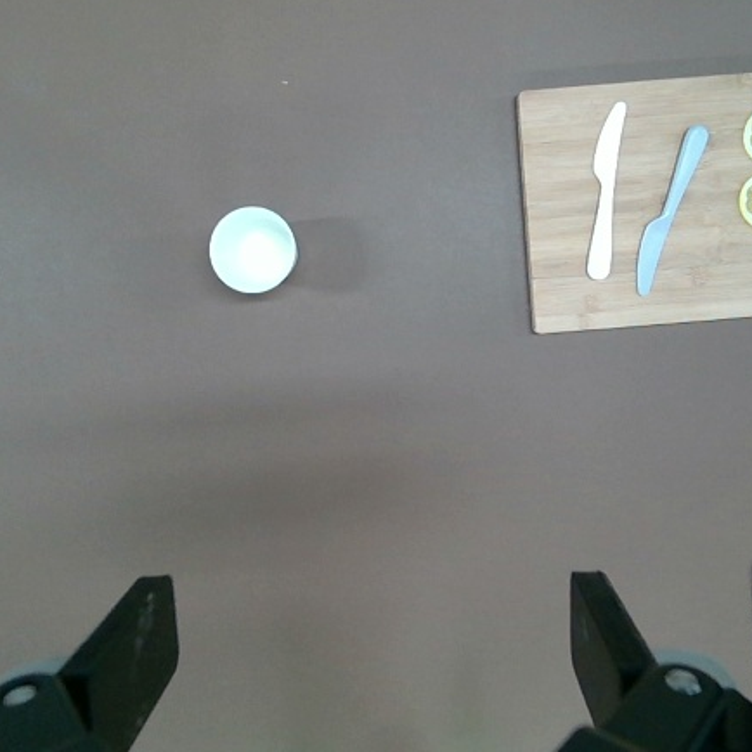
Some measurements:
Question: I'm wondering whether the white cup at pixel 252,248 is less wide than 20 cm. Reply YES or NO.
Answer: YES

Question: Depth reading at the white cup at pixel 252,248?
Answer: roughly 60.4 cm

